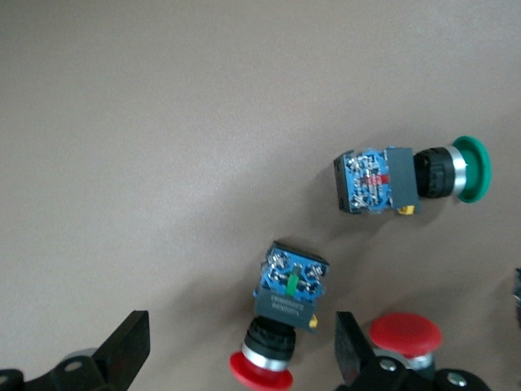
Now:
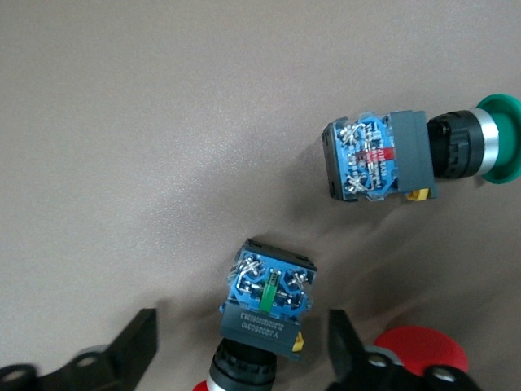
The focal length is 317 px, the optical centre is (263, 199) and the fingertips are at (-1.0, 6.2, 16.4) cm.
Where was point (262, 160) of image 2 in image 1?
[286, 179]
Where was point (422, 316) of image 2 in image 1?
[409, 304]
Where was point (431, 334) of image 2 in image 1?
[416, 319]
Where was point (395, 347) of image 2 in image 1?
[389, 329]
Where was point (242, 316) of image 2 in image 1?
[272, 299]
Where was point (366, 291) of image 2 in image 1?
[367, 283]
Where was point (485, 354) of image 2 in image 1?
[457, 335]
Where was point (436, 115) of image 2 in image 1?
[422, 149]
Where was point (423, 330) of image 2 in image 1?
[410, 316]
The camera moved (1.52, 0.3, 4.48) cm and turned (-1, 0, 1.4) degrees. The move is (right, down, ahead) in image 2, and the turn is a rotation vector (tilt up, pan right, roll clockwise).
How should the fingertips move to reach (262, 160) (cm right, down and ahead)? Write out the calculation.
Match in image 1: (286, 179)
Lens distortion: small
Corrected for the turn = (286, 179) rotated by (1, 0, -1.4) degrees = (285, 173)
Shift in x = 285 - 262 = 23 px
Pixels from centre = 285 - 263 = 22 px
Depth = (focal length * move right - pixels from centre * move ahead) / shift = (317 * 1.52 - 22 * 4.48) / 23 = (481.84 - 98.56) / 23 = 383.28 / 23 = 16.7 cm
Right of the camera = (x - centre x) * depth / focal length = (262 - 263) * 16.7 / 317 = -0.1 cm
Down from the camera = (y - centre y) * depth / focal length = (160 - 199) * 16.7 / 317 = -2.1 cm
From the fingertips = (right, down, depth) - fingertips = (-0.1, -2.1, 16.7) - (-1.0, 6.2, 16.4) = (0.9, -8.3, 0.3) cm
Between the fingers? no
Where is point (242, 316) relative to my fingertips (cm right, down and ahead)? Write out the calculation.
Match in image 1: (272, 299)
Lens distortion: small
Corrected for the turn = (272, 299) rotated by (1, 0, -1.4) degrees = (274, 293)
Shift in x = 274 - 242 = 32 px
Pixels from centre = 274 - 263 = 11 px
Depth = (focal length * move right - pixels from centre * move ahead) / shift = (317 * 1.52 - 11 * 4.48) / 32 = (481.84 - 49.28) / 32 = 432.56 / 32 = 13.5 cm
Right of the camera = (x - centre x) * depth / focal length = (242 - 263) * 13.5 / 317 = -0.9 cm
Down from the camera = (y - centre y) * depth / focal length = (316 - 199) * 13.5 / 317 = 5.0 cm
From the fingertips = (right, down, depth) - fingertips = (-0.9, 5.0, 13.5) - (-1.0, 6.2, 16.4) = (0.1, -1.2, -2.9) cm
Between the fingers? maybe
